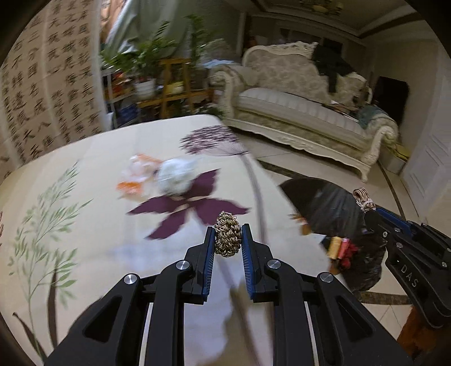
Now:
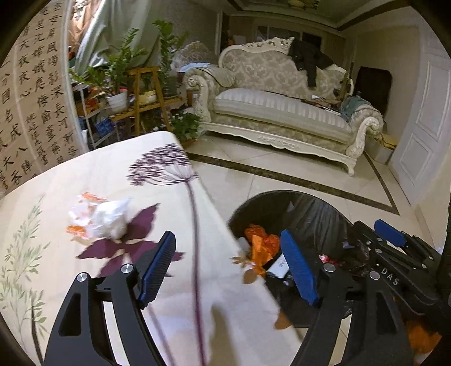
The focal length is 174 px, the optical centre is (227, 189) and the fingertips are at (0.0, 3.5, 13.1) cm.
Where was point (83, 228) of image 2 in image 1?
[138, 184]
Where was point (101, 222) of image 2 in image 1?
[170, 175]
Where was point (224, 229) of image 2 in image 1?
[281, 193]
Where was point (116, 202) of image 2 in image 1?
[183, 160]
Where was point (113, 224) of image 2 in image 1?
[183, 178]
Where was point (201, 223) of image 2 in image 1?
[261, 186]
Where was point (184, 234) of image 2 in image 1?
[246, 194]
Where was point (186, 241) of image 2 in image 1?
[249, 199]
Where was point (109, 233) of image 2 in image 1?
[172, 188]
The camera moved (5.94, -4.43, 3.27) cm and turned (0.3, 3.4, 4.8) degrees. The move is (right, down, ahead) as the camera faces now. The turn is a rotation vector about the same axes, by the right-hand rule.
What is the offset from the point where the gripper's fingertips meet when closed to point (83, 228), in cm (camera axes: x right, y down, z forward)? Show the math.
Same point in image 1: (138, 184)
Lens distortion: too large to triangulate
Depth by eye: about 15.6 cm
Right of the camera: about -18.1 cm
Down from the camera: about 4.9 cm
From the fingertips = (right, down, depth) - fingertips = (-18.1, 4.9, 15.6) - (0.0, 3.5, 13.1) = (-18.1, 1.4, 2.5) cm
If I closed now, would that point be between the fingertips? no
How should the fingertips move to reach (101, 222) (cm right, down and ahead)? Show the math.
Same point in image 1: (170, 175)
Lens distortion: too large to triangulate
Depth by eye: about 14.7 cm
Right of the camera: about -13.5 cm
Down from the camera: about 3.6 cm
From the fingertips = (right, down, depth) - fingertips = (-13.5, 3.6, 14.7) - (0.0, 3.5, 13.1) = (-13.5, 0.1, 1.6) cm
If I closed now, would that point be between the fingertips? no
